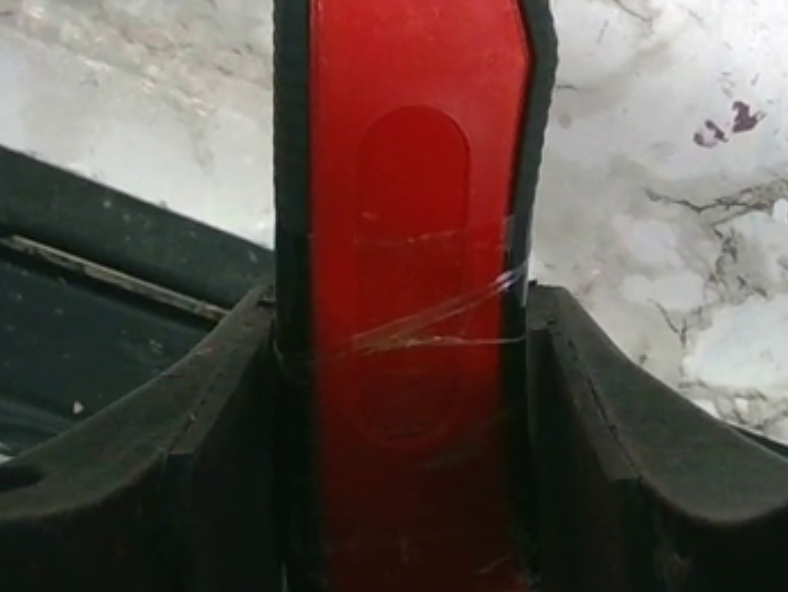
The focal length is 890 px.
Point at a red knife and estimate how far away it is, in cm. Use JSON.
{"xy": [403, 100], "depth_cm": 10.5}
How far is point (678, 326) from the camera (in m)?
0.28
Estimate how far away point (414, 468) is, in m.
0.12
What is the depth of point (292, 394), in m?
0.11
